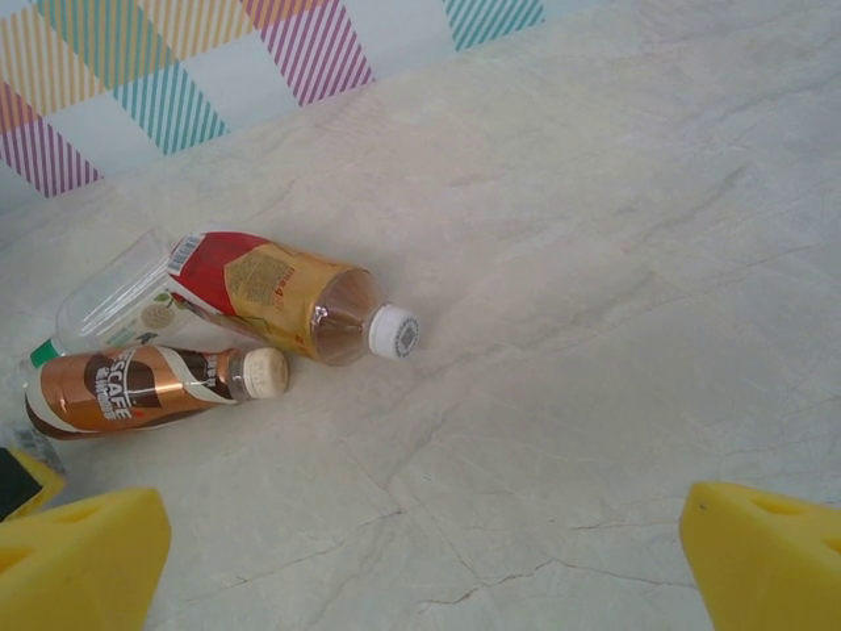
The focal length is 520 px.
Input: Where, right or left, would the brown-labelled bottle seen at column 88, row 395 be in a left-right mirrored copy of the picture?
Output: Right.
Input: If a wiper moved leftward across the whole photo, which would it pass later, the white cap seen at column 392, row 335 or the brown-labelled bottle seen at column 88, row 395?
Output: The brown-labelled bottle.
